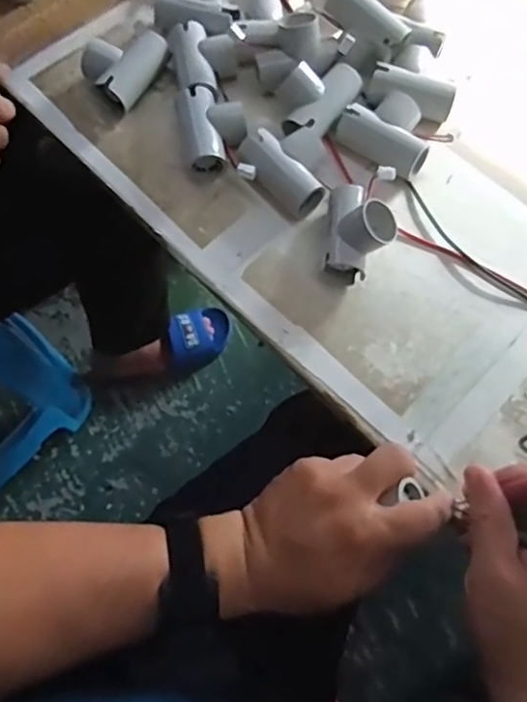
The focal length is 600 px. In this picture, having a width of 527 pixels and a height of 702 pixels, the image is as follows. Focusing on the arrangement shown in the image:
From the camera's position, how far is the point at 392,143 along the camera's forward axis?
480mm

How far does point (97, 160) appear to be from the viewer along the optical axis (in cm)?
50.7

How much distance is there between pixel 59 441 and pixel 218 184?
0.811 m

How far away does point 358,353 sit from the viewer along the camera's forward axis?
0.449 metres

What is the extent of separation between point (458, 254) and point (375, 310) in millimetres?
88

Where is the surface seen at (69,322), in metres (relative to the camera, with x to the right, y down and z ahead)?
(-0.405, -0.061, 1.272)

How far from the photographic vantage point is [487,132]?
0.521 meters

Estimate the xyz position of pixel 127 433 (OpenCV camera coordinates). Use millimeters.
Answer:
(-263, 159, 1182)

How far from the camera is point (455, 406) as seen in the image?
432 mm

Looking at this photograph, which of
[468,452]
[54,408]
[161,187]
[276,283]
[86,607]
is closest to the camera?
[86,607]

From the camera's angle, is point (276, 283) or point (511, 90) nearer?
point (276, 283)

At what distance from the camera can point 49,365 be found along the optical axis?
1.061 m

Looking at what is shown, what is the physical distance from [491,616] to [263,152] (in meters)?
0.362

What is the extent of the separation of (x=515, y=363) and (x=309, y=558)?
0.214m

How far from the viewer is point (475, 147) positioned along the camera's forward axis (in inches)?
20.34

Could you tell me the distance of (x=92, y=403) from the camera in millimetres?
1197

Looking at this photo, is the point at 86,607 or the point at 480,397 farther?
the point at 480,397

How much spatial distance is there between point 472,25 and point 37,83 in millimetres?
413

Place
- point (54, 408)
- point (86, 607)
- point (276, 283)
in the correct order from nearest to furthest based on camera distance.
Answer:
point (86, 607), point (276, 283), point (54, 408)

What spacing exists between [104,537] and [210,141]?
0.311 m

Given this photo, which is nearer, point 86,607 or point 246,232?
point 86,607

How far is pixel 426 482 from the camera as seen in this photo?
0.414 m

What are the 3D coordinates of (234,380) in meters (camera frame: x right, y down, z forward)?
(-0.058, 0.059, 1.223)
